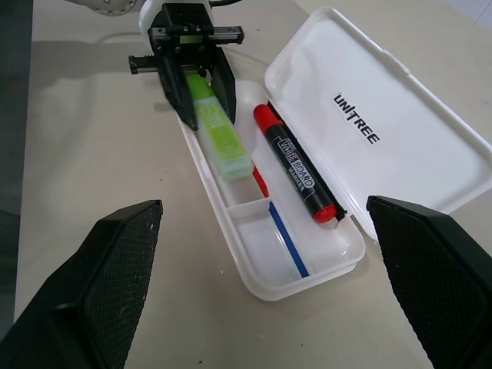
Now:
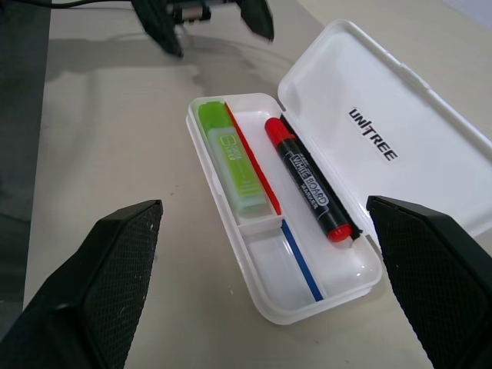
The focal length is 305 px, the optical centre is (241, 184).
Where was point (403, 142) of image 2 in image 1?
[385, 126]
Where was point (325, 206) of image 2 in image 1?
[311, 188]
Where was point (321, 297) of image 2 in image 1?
[307, 274]
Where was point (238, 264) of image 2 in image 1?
[228, 245]
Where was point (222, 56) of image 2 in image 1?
hidden
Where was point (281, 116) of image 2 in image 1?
[268, 103]
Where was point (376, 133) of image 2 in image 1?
[359, 117]
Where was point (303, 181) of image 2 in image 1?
[290, 165]
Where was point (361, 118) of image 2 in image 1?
[345, 103]
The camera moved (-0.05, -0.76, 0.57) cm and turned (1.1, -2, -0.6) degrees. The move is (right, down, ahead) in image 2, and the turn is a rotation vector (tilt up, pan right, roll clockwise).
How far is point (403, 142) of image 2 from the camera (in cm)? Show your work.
Match in image 1: (385, 126)
Lens distortion: small
Without the rotation = (385, 126) rotated by (-1.1, 2, 0.6) degrees = (398, 133)
Shift in y = 133 - 142 = -9 px, too small to triangulate
Estimated depth: about 20.2 cm
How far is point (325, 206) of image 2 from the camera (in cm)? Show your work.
Match in image 1: (311, 188)
Lens distortion: small
Without the rotation = (311, 188) rotated by (-1.1, 2, 0.6) degrees = (322, 195)
Shift in y = 195 - 206 = -11 px
Pixels from centre = 195 - 184 = 11 px
Depth = (focal length * move down - pixels from centre * move ahead) / shift = (305 * (-0.76) - 11 * 0.57) / (-11) = (-231.8 - 6.27) / (-11) = -238.07 / (-11) = 21.6 cm
